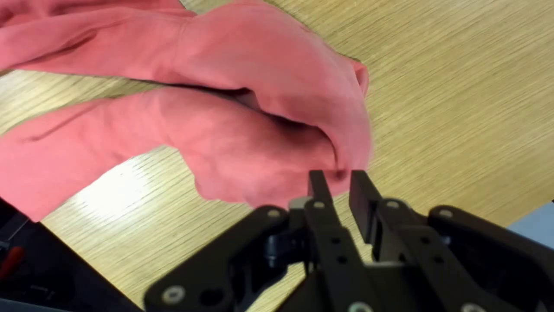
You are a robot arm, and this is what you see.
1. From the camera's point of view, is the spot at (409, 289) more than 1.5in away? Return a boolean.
true
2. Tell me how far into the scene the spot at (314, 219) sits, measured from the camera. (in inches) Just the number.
4.6
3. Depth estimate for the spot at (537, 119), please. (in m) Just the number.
0.587
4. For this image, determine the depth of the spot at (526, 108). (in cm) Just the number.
57.4
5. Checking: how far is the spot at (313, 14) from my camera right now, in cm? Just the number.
44.3
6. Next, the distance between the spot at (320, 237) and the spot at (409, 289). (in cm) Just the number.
2.8
